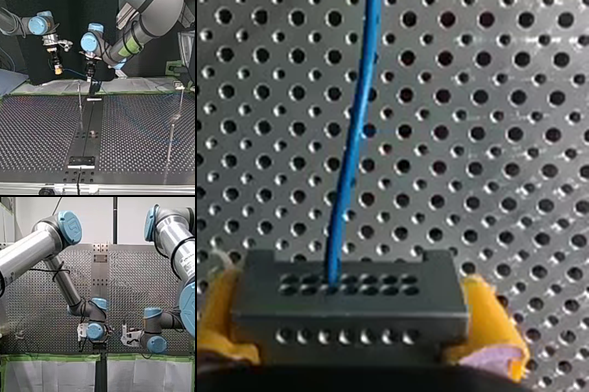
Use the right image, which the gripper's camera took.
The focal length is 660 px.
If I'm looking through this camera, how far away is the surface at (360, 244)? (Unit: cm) Roughly 38.7 cm.
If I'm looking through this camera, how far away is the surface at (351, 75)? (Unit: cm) Roughly 36.4 cm.
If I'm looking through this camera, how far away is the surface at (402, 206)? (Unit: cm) Roughly 38.1 cm.
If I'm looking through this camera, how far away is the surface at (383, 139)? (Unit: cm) Roughly 37.0 cm.
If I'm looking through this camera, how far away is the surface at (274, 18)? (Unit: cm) Roughly 35.3 cm.
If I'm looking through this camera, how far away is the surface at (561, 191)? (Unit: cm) Roughly 37.8 cm.
